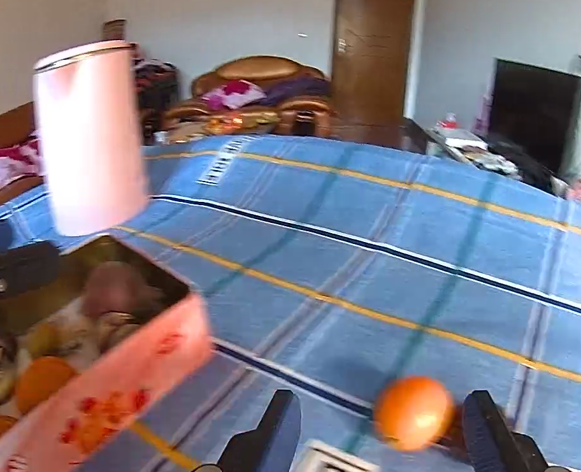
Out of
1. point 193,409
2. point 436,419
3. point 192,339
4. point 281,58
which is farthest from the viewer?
point 281,58

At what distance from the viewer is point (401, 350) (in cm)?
23.2

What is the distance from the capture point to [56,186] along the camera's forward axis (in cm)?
41.1

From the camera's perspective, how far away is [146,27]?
3.778m

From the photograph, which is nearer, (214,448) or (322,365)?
(214,448)

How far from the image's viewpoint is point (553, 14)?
1411mm

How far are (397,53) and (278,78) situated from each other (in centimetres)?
141.8

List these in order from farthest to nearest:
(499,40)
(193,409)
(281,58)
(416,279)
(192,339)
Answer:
(281,58)
(499,40)
(416,279)
(192,339)
(193,409)

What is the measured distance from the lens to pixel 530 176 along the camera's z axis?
1.424 metres

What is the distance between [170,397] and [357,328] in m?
0.130

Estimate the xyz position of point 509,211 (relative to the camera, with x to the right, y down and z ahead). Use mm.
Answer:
(197, -28, 317)

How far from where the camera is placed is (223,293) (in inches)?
11.78

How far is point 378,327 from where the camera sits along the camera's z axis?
254 millimetres

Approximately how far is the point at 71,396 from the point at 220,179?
1.114ft

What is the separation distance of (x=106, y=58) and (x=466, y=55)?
294.4cm

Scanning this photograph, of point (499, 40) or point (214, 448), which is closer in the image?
point (214, 448)

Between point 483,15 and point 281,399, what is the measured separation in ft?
9.803

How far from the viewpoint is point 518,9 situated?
5.746 ft

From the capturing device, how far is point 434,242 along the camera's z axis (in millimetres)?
324

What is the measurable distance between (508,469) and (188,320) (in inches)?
7.46

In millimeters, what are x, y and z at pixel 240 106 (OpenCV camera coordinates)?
(-481, -1156, 3354)

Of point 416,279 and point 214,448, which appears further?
point 416,279

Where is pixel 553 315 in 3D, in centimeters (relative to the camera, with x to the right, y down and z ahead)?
(19.9, 5.6, 24.4)
